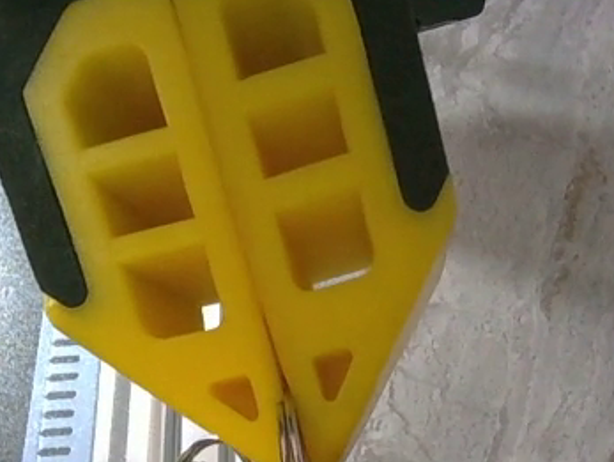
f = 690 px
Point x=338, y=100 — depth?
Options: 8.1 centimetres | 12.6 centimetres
8.1 centimetres
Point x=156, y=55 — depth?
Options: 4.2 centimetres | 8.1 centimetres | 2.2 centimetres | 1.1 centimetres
8.1 centimetres
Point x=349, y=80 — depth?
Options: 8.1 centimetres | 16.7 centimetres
8.1 centimetres
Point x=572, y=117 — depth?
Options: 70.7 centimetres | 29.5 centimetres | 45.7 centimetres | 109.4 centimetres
45.7 centimetres
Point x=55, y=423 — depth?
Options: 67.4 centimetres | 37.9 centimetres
37.9 centimetres
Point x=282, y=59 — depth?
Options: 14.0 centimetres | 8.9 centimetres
8.9 centimetres
